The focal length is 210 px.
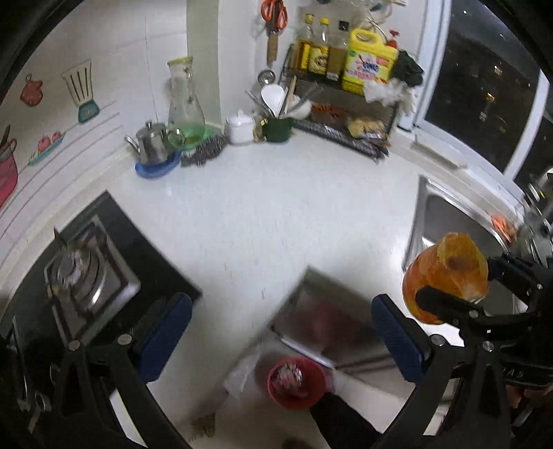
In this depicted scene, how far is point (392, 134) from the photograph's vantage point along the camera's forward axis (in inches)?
22.49

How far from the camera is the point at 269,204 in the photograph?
40.0cm

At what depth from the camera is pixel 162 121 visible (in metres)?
0.487

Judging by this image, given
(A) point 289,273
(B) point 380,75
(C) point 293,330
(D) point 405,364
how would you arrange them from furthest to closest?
(C) point 293,330
(B) point 380,75
(A) point 289,273
(D) point 405,364

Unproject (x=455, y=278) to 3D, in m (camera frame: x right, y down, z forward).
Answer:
(0.111, 0.029, 0.096)

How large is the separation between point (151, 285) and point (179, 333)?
0.772ft

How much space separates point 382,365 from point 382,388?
16.44 inches

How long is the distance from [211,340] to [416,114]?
829mm

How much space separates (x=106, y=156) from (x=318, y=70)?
2.141 feet

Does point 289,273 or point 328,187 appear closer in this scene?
point 289,273

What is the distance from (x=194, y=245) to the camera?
0.329 metres

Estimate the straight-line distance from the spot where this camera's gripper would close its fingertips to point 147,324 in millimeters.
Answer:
82

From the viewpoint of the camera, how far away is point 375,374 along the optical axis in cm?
58.7

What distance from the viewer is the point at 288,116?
0.495 metres

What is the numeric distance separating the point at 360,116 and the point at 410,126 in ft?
0.661

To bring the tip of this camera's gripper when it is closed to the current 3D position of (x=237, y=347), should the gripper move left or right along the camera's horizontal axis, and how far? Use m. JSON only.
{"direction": "left", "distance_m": 0.053}

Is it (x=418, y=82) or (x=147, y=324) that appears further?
(x=418, y=82)

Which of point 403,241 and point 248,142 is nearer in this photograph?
point 403,241

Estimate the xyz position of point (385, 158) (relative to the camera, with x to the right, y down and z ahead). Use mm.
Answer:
(333, -236, 573)

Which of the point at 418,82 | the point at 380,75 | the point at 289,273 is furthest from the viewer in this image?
the point at 380,75

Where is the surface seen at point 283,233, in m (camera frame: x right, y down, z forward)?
(0.007, 0.002, 0.357)

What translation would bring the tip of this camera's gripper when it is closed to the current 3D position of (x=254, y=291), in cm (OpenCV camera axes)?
(-3.5, 4.8, 15.9)

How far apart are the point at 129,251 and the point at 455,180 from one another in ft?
2.929

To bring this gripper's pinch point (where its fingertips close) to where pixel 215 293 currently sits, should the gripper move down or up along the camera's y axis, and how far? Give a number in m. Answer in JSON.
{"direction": "down", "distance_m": 0.051}

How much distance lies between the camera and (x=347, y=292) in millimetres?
303

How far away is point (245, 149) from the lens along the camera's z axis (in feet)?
1.743

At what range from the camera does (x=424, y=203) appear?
0.454 metres
